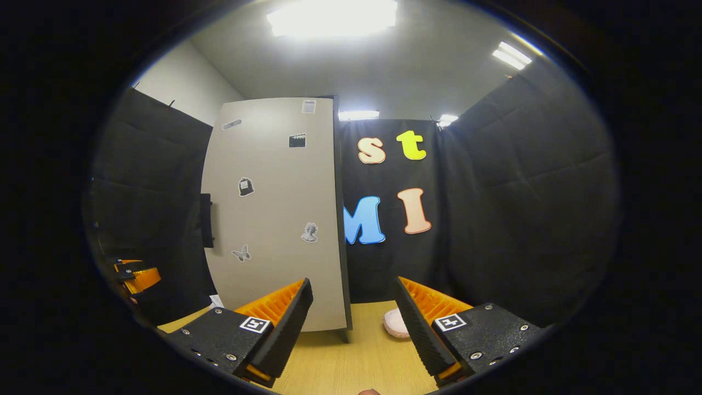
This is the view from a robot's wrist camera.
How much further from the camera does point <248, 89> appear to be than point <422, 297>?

59.0 in

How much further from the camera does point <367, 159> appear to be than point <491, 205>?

15.9 in

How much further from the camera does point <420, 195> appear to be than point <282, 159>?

24.3 in

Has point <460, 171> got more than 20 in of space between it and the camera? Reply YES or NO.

YES

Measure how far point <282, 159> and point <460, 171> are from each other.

38.7 in

